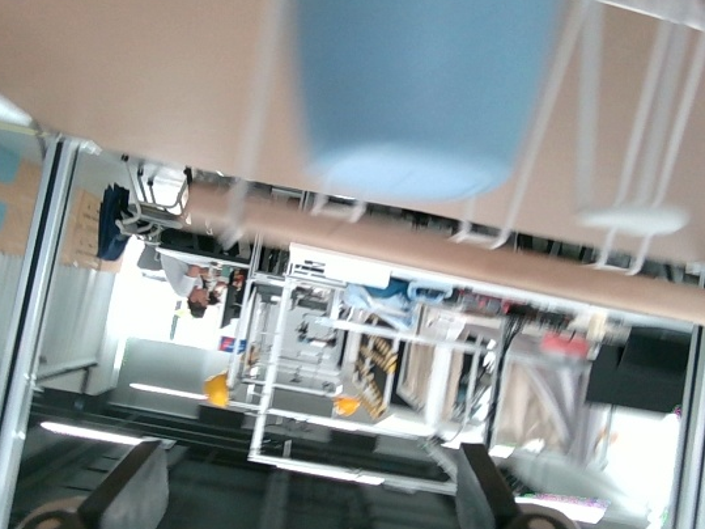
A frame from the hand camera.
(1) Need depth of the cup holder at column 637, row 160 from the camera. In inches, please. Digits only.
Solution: 19.6
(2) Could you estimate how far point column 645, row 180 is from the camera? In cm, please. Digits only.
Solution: 54.2
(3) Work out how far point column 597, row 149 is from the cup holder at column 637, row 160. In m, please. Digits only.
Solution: 0.044
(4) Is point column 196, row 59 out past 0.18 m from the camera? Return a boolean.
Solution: True
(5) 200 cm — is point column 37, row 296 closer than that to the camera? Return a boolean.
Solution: True
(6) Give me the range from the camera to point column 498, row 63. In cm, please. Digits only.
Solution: 10.8
